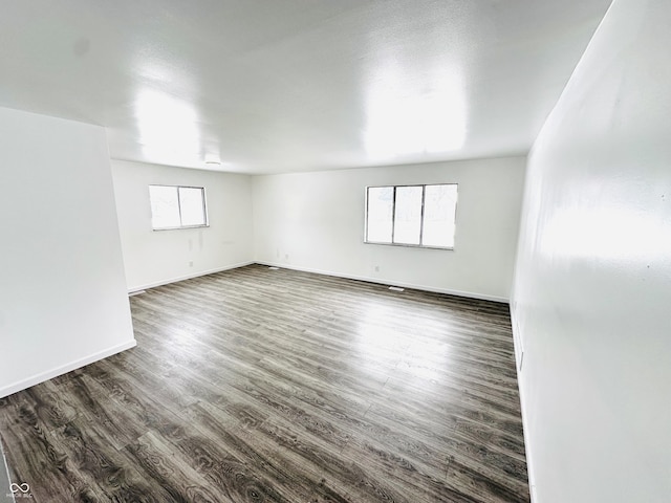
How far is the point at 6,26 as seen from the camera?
3.77 feet

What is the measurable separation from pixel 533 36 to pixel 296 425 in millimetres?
2663

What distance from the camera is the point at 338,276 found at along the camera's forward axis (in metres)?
6.20

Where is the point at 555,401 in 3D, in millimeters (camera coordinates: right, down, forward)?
(1022, 700, 1253)

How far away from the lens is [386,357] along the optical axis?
9.61 feet

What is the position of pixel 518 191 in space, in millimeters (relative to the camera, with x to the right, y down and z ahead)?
(2823, -930, 4156)

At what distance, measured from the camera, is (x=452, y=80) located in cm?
161

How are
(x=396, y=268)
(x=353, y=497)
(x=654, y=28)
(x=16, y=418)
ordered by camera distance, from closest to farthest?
1. (x=654, y=28)
2. (x=353, y=497)
3. (x=16, y=418)
4. (x=396, y=268)

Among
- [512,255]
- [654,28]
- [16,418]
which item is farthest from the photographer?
[512,255]

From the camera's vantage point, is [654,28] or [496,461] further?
[496,461]

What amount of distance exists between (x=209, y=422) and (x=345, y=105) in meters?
2.62

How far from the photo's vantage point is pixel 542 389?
1.53m

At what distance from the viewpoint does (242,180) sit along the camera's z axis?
6918mm

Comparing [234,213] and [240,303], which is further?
[234,213]

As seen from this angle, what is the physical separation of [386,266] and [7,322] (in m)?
5.03

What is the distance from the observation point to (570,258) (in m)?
1.20

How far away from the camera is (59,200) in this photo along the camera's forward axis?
2516 millimetres

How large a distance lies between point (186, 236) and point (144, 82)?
4.64 m

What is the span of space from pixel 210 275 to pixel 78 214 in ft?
12.4

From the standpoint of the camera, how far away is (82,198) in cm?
266

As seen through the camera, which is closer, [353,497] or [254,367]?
[353,497]

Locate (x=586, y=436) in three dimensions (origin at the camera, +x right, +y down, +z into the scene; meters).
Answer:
(0.81, 0.60, 0.87)

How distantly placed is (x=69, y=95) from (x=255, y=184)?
205 inches
